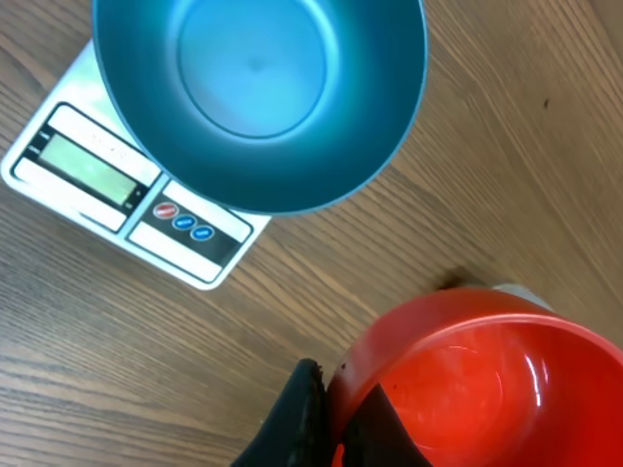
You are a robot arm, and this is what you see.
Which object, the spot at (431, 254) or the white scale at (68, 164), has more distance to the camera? the spot at (431, 254)
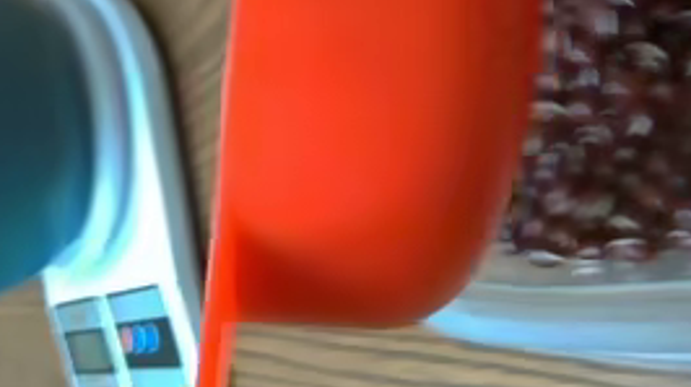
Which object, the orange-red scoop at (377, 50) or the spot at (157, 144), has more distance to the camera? the spot at (157, 144)
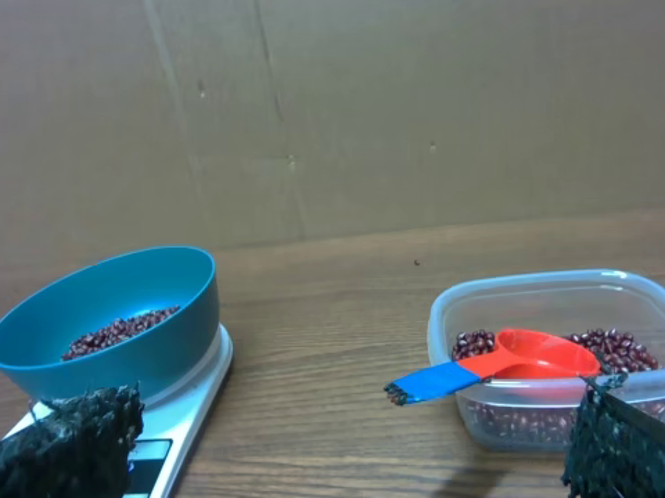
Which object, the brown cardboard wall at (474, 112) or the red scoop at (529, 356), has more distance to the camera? the brown cardboard wall
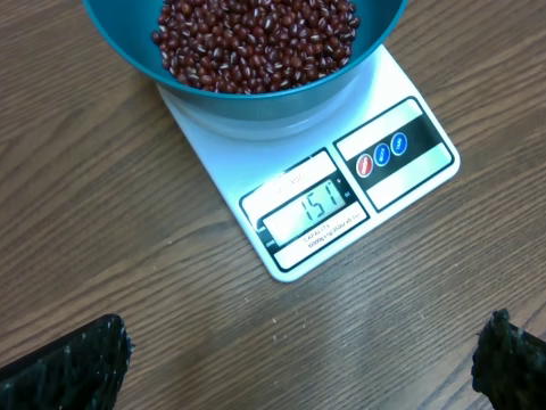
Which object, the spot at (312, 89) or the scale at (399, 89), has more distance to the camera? the scale at (399, 89)
